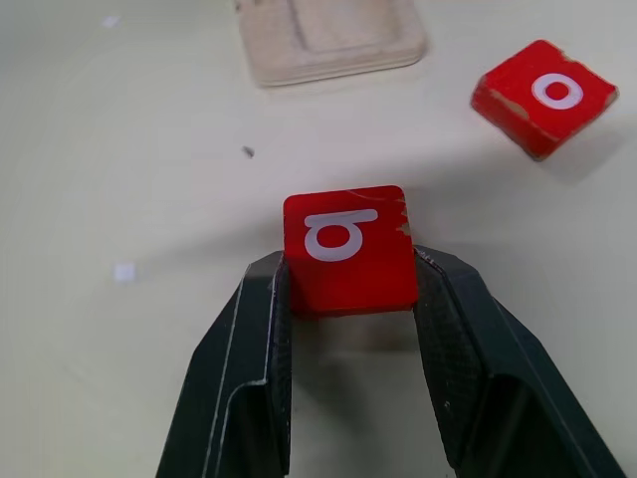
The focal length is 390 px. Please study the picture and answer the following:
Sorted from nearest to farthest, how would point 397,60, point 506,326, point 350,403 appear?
point 506,326 → point 350,403 → point 397,60

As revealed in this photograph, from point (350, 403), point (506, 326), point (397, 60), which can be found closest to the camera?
point (506, 326)

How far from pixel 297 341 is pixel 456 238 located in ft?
0.164

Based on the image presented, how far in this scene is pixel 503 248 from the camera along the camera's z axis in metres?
0.103

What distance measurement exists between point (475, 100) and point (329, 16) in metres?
0.059

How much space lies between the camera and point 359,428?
0.278 ft

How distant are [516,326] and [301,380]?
4.9 cm

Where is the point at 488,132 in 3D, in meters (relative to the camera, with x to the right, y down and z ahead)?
(0.052, -0.032, 0.117)

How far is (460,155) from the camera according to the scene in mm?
114

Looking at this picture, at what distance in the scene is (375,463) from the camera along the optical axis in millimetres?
80

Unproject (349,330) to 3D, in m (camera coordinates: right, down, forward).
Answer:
(0.009, 0.023, 0.099)

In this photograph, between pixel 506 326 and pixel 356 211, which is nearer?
pixel 506 326

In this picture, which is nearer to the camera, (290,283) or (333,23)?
(290,283)

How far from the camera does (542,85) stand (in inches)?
4.47

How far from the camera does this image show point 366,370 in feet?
0.304

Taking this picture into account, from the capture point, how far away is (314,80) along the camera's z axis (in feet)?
0.415

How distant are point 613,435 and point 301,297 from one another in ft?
0.247

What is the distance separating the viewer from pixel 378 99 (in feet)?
0.403

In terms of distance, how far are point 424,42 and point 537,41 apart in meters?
0.034

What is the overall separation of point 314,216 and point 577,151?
0.266 ft

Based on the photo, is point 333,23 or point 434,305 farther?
point 333,23

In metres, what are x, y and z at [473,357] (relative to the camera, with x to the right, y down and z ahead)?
(0.025, 0.019, 0.062)

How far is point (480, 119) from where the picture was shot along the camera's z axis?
0.390 ft
